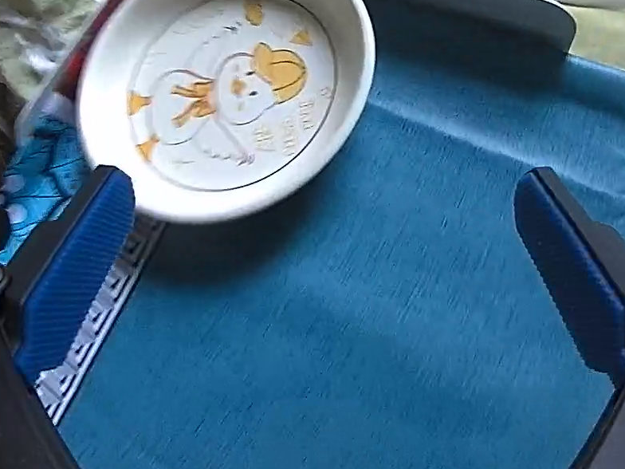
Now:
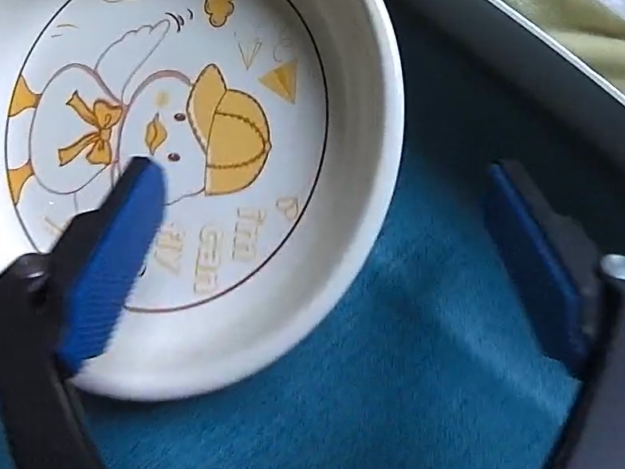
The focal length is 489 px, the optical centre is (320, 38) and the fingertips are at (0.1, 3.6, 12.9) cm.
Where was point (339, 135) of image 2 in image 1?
[341, 51]
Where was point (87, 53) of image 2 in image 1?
[177, 63]
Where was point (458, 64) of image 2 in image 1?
[396, 6]
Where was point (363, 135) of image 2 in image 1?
[353, 47]
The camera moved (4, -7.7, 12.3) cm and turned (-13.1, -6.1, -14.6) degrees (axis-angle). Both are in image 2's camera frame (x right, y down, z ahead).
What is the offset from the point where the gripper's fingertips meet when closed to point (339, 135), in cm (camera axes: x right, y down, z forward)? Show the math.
Match in image 1: (341, 51)
Lens distortion: small
Corrected for the turn = (341, 51) rotated by (13.1, 6.1, 14.6) degrees = (405, -50)
Disparity in y = -50 - 135 = -185 px
Pixels from centre = -50 - 38 = -88 px
Depth = (focal length * move down - pixels from centre * move ahead) / disparity = (489 * (-7.7) - (-88) * 12.3) / (-185) = (-3765.3 - (-1082.4)) / (-185) = -2682.9 / (-185) = 14.5 cm
Right of the camera = (x - centre x) * depth / focal length = (339 - 320) * 14.5 / 489 = 0.6 cm
Down from the camera = (y - centre y) * depth / focal length = (135 - 38) * 14.5 / 489 = 2.9 cm
From the fingertips = (right, down, depth) - fingertips = (0.6, 2.9, 14.5) - (0.1, 3.6, 12.9) = (0.5, -0.7, 1.6) cm
Between the fingers? no
